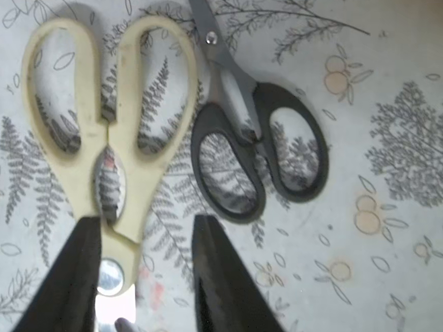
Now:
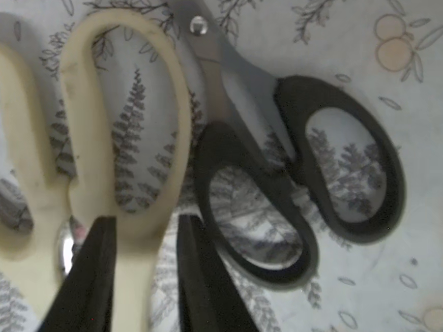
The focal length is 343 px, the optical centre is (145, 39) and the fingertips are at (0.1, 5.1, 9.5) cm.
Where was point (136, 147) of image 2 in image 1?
[156, 111]
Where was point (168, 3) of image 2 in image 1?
[194, 19]
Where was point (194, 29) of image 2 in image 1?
[208, 40]
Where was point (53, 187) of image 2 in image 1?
[100, 124]
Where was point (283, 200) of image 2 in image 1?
[248, 164]
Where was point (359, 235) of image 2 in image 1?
[295, 201]
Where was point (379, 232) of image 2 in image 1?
[309, 201]
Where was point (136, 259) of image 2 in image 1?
[142, 187]
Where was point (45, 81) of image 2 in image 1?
[103, 55]
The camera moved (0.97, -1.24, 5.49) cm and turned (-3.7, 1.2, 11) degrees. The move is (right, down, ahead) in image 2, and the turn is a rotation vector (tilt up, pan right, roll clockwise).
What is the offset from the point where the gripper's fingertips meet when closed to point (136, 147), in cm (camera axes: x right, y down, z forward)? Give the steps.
Match in image 1: (156, 111)
Lens distortion: small
Corrected for the turn = (156, 111) rotated by (3.7, -1.2, -11) degrees = (160, 86)
Parallax in y = 86 - 147 = -61 px
Pixels from centre = 86 - 39 = 47 px
Depth = (focal length · move down - pixels from centre · move ahead) / parallax = (343 · (-1.24) - 47 · 5.49) / (-61) = (-425.32 - 258.03) / (-61) = -683.35 / (-61) = 11.2 cm
Right of the camera ≈ -0.3 cm
Down from the camera ≈ 3.3 cm
Offset = (right, down, depth) - fingertips = (-0.3, 3.3, 11.2) - (0.1, 5.1, 9.5) = (-0.4, -1.8, 1.7) cm
If I closed now, would that point be between the fingertips? no
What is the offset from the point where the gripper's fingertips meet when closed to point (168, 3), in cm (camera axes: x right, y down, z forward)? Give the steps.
Match in image 1: (194, 19)
Lens distortion: small
Corrected for the turn = (194, 19) rotated by (3.7, -1.2, -11) degrees = (180, -11)
Parallax in y = -11 - 3 = -14 px
Pixels from centre = -11 - 39 = -50 px
Depth = (focal length · move down - pixels from centre · move ahead) / parallax = (343 · (-1.24) - (-50) · 5.49) / (-14) = (-425.32 - (-274.5)) / (-14) = -150.82 / (-14) = 10.8 cm
Right of the camera = (x - centre x) · depth / focal length = (168 - 145) · 10.8 / 343 = 0.7 cm
Down from the camera = (y - centre y) · depth / focal length = (3 - 39) · 10.8 / 343 = -1.1 cm
Offset = (right, down, depth) - fingertips = (0.7, -1.1, 10.8) - (0.1, 5.1, 9.5) = (0.6, -6.2, 1.3) cm
If I closed now, would that point be between the fingertips? no
